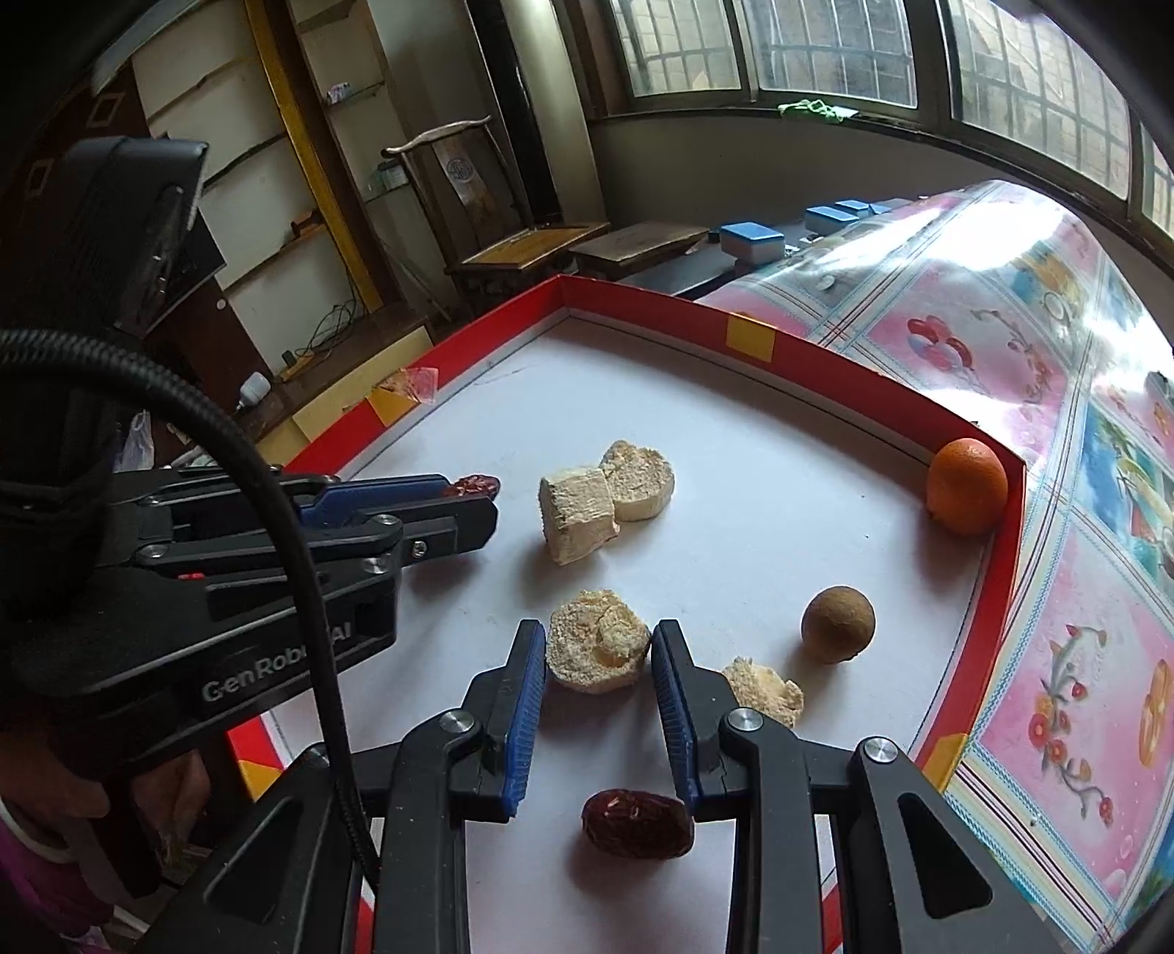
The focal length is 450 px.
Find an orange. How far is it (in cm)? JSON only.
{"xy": [968, 478], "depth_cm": 11.5}
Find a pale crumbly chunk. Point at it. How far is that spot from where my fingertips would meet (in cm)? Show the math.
Where the fingertips would meet: at (594, 646), depth ≈ 12.9 cm
Pale crumbly chunk: at (577, 505), depth ≈ 13.5 cm
Forward = object depth − fingertip depth = 13.5 − 12.9 = 0.6 cm
Right of the fingertips ≈ -0.5 cm
Down from the fingertips ≈ -4.1 cm
Straight-line distance = √(forward² + right² + down²) = √(0.6² + (-0.5)² + (-4.1)²) = 4.2 cm
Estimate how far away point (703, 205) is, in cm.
130.1
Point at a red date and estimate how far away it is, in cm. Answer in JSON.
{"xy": [625, 823], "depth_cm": 8.9}
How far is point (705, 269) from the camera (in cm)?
29.0
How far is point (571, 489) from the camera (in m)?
0.136
